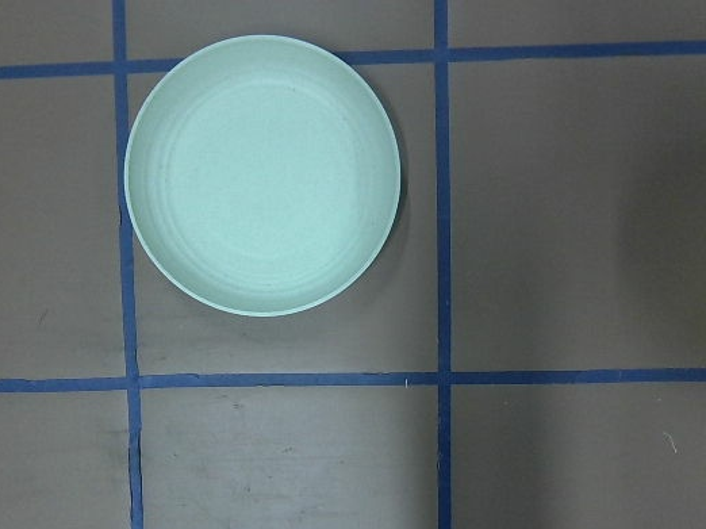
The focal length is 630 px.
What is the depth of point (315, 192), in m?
0.469
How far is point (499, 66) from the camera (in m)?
0.460
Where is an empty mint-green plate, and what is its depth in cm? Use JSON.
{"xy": [261, 172], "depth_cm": 47.0}
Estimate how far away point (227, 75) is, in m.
0.458
